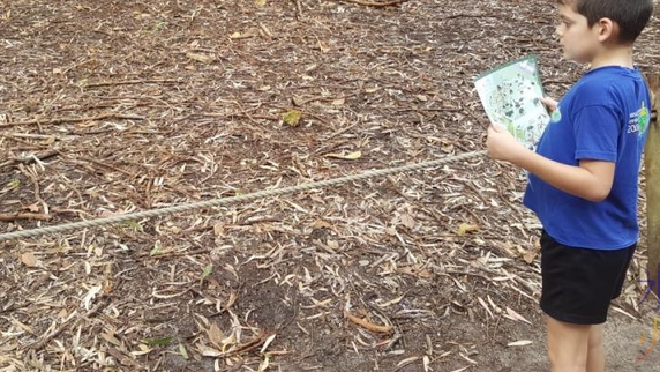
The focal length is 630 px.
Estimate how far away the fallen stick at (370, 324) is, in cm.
304.1
